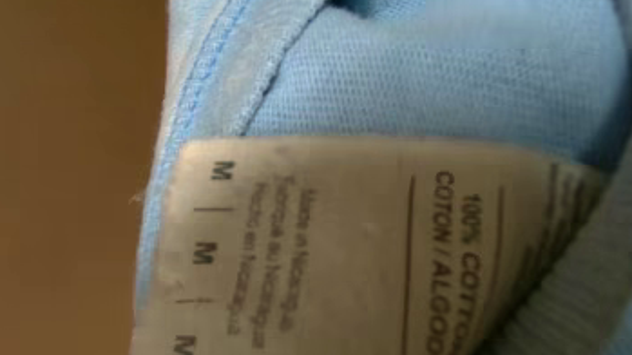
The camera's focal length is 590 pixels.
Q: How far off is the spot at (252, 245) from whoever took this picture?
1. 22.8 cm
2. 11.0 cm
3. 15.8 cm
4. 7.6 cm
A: 4.
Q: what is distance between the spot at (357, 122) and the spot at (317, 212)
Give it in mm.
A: 15 mm
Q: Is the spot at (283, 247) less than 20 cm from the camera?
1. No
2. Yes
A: 2.
